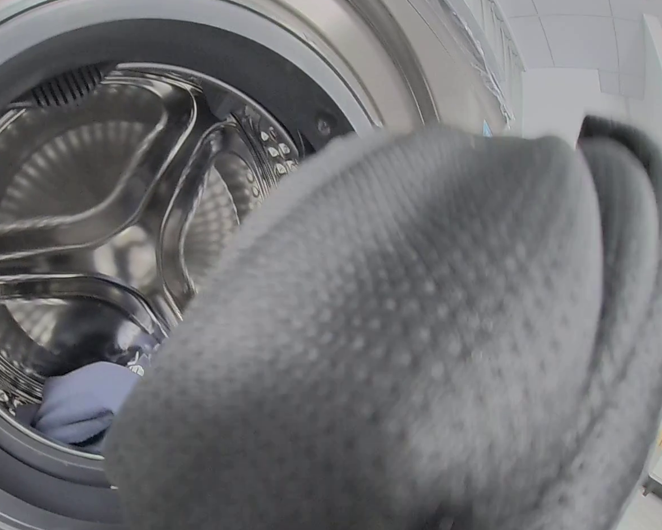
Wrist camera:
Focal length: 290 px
The depth gap between point (388, 111) and the farther point (195, 173) is 7.2 inches.
The depth gap between point (0, 412) and the farther point (125, 254) is 8.7 inches.
From where the picture was taken, point (161, 107) is about 13.7 inches away.
Point (136, 204) is at a depth of 12.5 inches.
